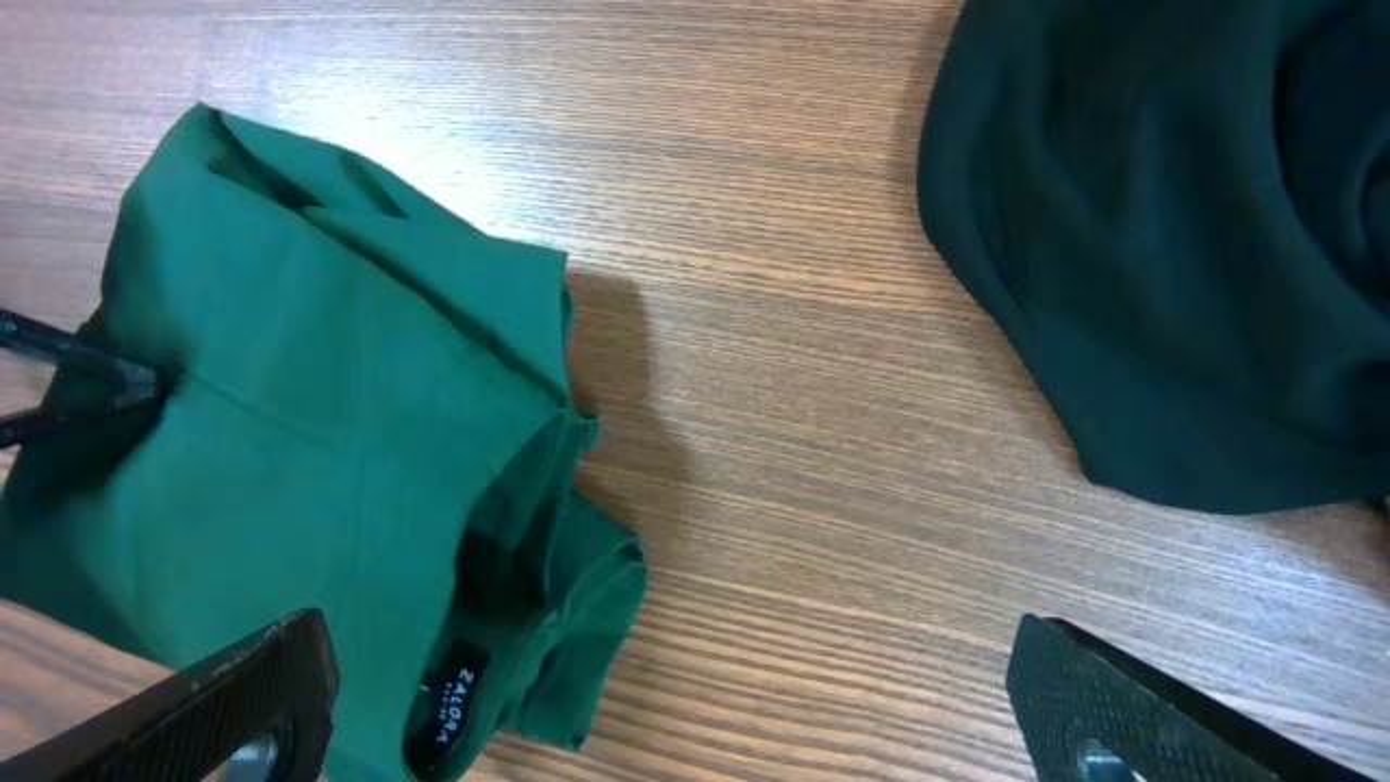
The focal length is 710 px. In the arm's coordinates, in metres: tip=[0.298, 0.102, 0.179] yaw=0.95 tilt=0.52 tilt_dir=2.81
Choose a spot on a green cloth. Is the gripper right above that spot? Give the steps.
Green cloth: pixel (287, 292)
Spot straight below the gripper: (767, 510)
Gap right in the picture ~ -0.172 m
Gap up in the picture ~ 0.081 m
Picture right, in the arm's axes = (cos(yaw), sin(yaw)) = (cos(0.95), sin(0.95)) = (0.582, 0.813)
Picture up, in the arm's axes = (-sin(yaw), cos(yaw)) = (-0.813, 0.582)
Move = gap right * picture right + gap up * picture up = -0.172 * (0.582, 0.813) + 0.081 * (-0.813, 0.582) = (-0.166, -0.093) m
New position = tip + move = (0.298, 0.102) + (-0.166, -0.093) = (0.132, 0.009) m
Length of the move = sqrt((-0.166)**2 + (-0.093)**2) = 0.190 m
Lined up (within 0.02 m)? 0.190 >= 0.02, so no
